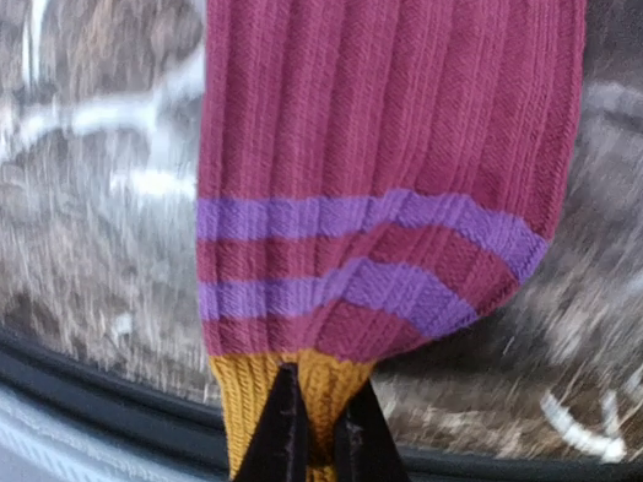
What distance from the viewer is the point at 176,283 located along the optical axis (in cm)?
12.1

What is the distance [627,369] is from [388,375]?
7.7 cm

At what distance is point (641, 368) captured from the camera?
0.10 m

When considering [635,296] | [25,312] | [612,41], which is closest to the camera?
[612,41]

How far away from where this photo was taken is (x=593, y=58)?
0.07 metres

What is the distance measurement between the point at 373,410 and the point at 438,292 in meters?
0.03

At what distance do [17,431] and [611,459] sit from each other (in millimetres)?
307

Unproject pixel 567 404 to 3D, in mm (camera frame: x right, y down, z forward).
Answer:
(78, 52, 111)

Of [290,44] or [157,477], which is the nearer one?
[290,44]

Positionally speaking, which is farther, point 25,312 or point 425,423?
point 25,312

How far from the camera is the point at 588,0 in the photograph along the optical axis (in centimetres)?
7.0

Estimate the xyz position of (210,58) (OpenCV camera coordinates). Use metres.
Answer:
(-0.024, -0.039, 0.082)

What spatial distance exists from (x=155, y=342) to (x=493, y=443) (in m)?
0.12

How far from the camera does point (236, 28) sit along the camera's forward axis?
7.9 centimetres

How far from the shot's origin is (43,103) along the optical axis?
0.11 metres

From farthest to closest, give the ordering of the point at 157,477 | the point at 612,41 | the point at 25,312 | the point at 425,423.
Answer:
the point at 157,477, the point at 25,312, the point at 425,423, the point at 612,41

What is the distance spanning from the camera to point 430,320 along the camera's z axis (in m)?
0.08

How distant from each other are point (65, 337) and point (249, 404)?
100mm

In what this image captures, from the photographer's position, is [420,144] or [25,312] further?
[25,312]

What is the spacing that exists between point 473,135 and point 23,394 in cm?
23.9

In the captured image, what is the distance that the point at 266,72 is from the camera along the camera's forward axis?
0.267ft

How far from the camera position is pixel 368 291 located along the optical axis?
3.01 inches

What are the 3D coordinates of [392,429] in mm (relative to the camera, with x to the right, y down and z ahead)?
(23, 62, 128)
